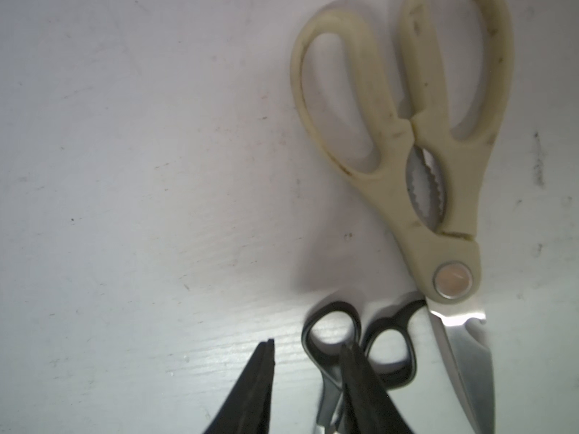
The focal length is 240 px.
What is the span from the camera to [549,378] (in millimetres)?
103

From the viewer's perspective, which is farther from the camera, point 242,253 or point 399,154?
point 242,253

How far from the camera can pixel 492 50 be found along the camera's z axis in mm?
85

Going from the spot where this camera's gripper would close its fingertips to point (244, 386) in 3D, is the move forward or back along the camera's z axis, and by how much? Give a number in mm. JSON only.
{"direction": "back", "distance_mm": 23}

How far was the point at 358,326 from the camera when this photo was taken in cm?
11.3

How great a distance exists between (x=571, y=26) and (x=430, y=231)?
0.277 ft

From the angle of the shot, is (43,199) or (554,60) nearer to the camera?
(554,60)

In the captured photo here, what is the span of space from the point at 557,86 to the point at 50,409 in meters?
0.289

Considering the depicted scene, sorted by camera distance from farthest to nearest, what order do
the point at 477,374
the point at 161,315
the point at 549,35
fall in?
the point at 161,315
the point at 477,374
the point at 549,35

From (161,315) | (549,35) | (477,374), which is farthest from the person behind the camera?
(161,315)

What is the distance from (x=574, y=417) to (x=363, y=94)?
16.5 cm

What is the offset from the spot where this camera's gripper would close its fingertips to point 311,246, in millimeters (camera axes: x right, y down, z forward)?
(5, -38, 18)

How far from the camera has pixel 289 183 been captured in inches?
4.33

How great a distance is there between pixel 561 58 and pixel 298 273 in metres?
0.129

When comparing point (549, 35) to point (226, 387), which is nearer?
point (549, 35)

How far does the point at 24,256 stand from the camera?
137 millimetres

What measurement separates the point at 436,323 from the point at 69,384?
0.199 m

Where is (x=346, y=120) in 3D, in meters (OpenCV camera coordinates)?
(0.025, -0.038, 0.102)

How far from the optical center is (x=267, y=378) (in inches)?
3.36

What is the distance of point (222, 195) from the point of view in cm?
11.5

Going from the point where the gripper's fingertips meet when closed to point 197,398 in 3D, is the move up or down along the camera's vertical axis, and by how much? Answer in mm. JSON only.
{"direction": "down", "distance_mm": 41}

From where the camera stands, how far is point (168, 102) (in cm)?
11.3

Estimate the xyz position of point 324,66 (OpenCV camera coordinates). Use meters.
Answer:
(0.015, -0.059, 0.101)

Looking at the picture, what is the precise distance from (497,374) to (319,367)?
8.2 cm

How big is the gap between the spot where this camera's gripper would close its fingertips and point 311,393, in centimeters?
4.5

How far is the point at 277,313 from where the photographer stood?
0.121 m

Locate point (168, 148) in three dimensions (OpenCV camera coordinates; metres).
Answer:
(-0.056, -0.030, 0.116)
